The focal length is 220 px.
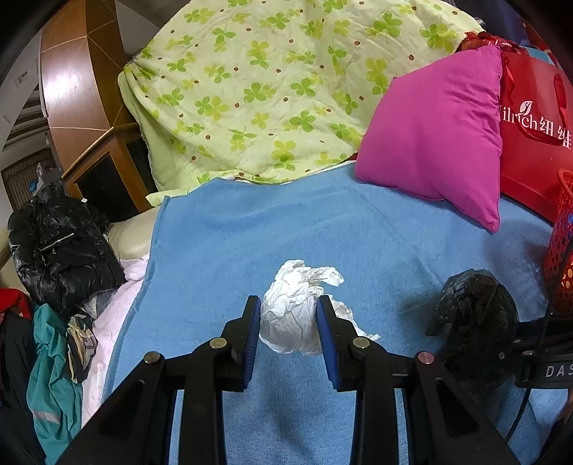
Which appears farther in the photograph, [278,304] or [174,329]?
[174,329]

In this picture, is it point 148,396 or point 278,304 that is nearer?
point 148,396

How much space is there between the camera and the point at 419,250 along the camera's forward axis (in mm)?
263

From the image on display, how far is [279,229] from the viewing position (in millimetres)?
427

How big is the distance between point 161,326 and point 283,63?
3.196 feet

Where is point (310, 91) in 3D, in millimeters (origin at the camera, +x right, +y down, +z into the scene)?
(98, -623, 727)

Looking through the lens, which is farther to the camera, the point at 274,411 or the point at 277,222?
the point at 277,222

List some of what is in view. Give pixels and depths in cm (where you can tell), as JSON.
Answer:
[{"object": "red mesh basket", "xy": [562, 243]}, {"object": "pink cushion", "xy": [437, 140], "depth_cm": 27.1}, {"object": "green-flowered quilt", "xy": [272, 89], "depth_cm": 72.2}, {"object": "crumpled white paper wad", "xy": [297, 286], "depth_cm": 11.9}, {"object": "blue blanket", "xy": [222, 243], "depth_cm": 45.6}, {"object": "black jacket", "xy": [61, 250]}]

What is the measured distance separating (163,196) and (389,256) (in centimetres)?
71.5

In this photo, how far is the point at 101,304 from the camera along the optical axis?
0.41 metres

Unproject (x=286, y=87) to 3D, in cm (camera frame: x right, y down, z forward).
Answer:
(0.3, -63.9, 72.1)

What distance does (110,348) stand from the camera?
0.28m

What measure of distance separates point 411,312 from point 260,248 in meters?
0.28

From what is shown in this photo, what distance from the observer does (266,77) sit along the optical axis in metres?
0.70

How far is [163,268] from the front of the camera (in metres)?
0.46

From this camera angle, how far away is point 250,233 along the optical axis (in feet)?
1.49

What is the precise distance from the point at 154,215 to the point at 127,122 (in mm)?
514

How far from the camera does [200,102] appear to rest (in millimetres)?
699
